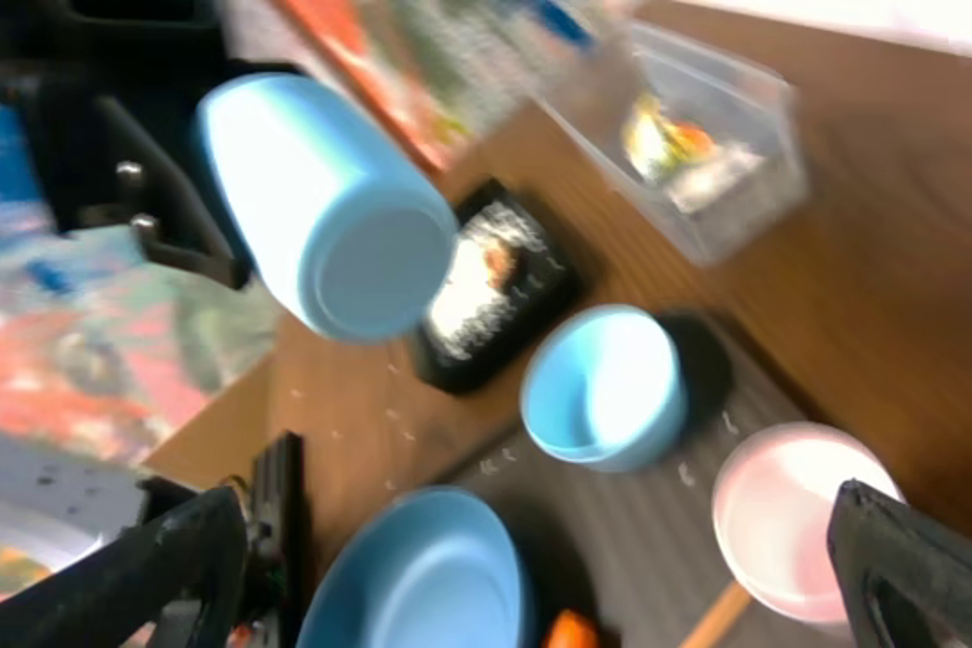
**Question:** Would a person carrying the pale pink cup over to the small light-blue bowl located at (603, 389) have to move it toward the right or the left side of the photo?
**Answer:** left

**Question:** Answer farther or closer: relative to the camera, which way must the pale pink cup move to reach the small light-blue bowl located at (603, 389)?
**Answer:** farther

